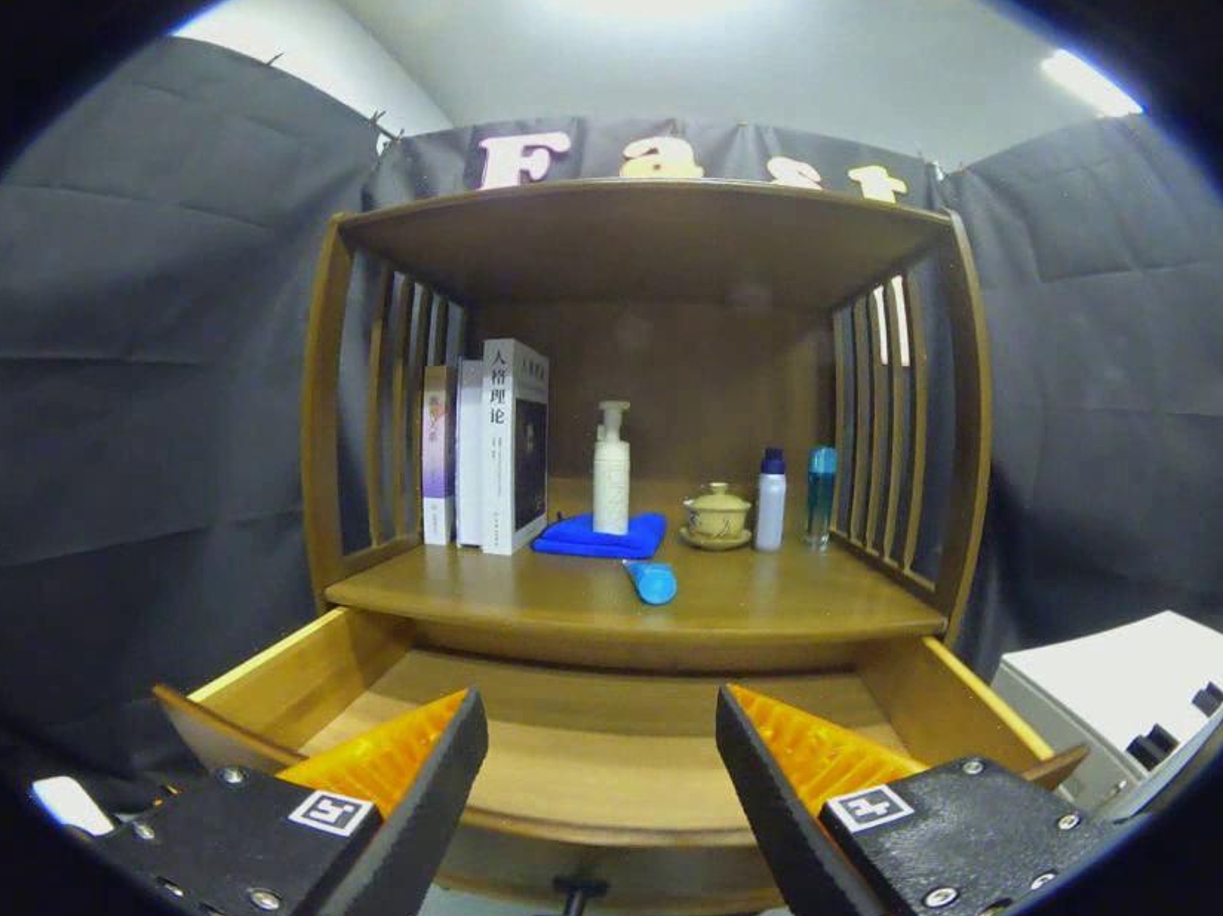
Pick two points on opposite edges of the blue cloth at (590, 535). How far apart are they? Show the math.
Real size ≈ 14.3 cm
Edges: (540, 535), (663, 535)
Size in the image = 663 - 540 = 123 px
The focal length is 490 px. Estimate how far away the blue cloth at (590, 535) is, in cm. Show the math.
Depth = focal length × real size / size in the image = 490 × 14.3 / 123 = 57.0 cm
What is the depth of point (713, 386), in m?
0.644
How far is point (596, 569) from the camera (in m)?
0.486
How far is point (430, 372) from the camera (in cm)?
53.3
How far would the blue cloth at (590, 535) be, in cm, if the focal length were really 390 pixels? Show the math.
Depth = focal length × real size / size in the image = 390 × 14.3 / 123 = 45.3 cm
